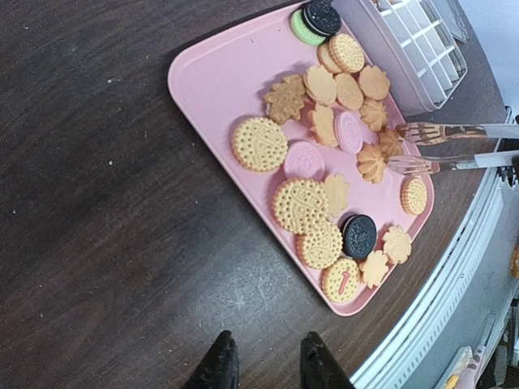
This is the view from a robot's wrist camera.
Which gripper side, left or right, should face the handle at pixel (501, 158) for a sideways push, as the camera sees it? right
Relative to the gripper in the camera image, which side does the handle at pixel (501, 158) leave unoccupied, left or right? left
